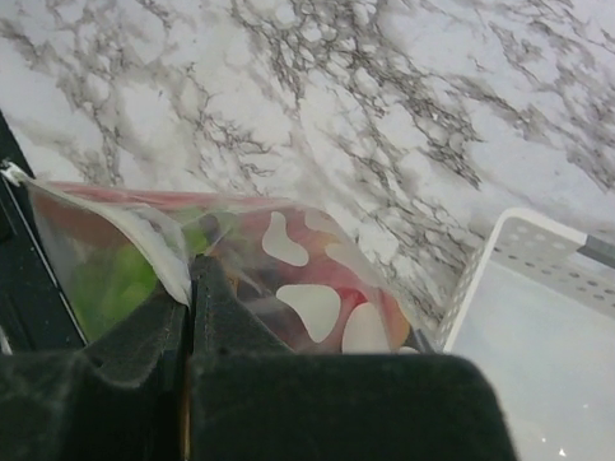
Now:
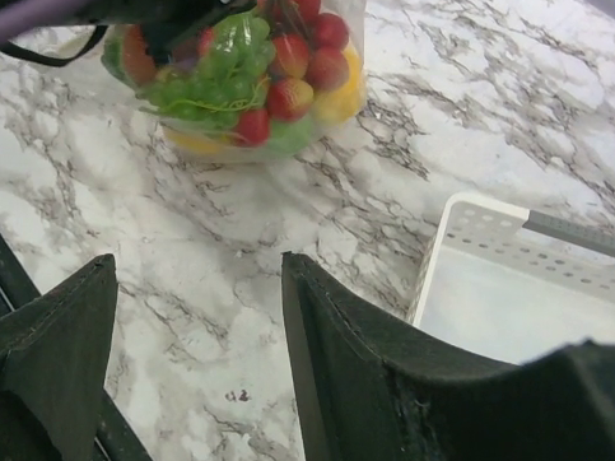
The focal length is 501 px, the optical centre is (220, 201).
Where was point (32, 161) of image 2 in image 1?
[80, 123]
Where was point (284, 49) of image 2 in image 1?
moved
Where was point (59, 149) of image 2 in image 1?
[107, 114]
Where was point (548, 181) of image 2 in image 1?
[607, 205]
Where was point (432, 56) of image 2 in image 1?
[500, 60]
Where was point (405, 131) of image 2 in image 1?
[462, 136]
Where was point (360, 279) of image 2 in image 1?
[397, 282]
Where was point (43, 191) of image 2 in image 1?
[88, 155]
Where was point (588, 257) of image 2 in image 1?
out of view
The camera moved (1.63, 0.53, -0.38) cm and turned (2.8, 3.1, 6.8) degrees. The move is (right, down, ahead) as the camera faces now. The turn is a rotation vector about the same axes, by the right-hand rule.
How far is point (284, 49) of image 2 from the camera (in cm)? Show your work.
Same point in image 1: it moved, so can't triangulate
Depth: about 40.5 cm
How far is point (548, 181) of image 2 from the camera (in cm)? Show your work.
Same point in image 1: (607, 205)
Lens distortion: too large to triangulate
Depth: about 50.6 cm
